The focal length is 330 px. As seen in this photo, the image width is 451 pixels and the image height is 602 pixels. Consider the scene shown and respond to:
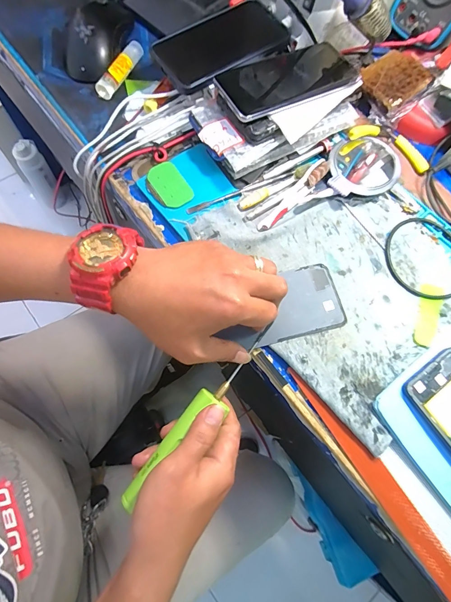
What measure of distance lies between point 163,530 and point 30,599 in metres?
0.148

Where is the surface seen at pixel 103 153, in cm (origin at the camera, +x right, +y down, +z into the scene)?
(-14.2, -17.2, 39.0)

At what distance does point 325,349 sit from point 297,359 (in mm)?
30

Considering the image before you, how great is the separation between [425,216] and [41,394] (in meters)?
0.549

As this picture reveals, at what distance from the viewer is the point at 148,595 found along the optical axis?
0.237 metres

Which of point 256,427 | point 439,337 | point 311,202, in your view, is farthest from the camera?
point 256,427

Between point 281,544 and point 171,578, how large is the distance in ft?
3.803

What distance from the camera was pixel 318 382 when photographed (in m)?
0.316

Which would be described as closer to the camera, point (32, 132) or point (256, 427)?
point (256, 427)

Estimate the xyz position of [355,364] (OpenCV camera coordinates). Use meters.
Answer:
(0.126, 0.062, 0.325)

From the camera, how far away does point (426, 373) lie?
31.4 cm

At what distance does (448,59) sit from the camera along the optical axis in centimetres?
40.4

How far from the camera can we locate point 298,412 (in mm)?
323

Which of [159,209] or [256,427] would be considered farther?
[256,427]

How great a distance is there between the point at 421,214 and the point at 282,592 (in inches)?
49.00

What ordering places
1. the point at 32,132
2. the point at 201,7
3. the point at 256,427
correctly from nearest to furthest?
1. the point at 201,7
2. the point at 256,427
3. the point at 32,132

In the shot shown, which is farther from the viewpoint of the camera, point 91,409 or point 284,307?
point 91,409

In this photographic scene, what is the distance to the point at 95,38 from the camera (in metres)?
0.411

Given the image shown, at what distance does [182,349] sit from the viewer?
0.271 meters

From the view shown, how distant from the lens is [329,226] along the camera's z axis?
37.8 cm

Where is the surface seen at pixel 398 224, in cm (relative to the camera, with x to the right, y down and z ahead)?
(19.8, -8.8, 38.4)

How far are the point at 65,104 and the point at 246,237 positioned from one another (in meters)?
0.291

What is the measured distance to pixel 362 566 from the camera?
0.470 metres
